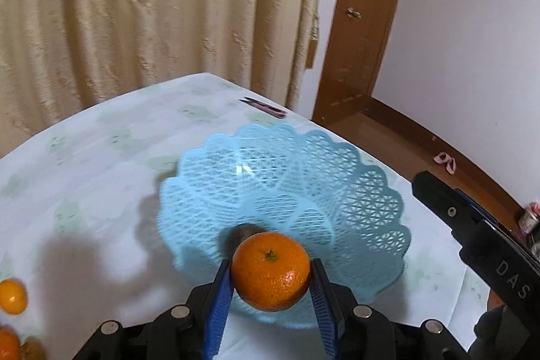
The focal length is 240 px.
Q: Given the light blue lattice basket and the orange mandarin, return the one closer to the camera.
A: the orange mandarin
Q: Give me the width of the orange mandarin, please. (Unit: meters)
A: about 0.037m
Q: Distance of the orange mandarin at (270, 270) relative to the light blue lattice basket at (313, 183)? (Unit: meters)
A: about 0.186m
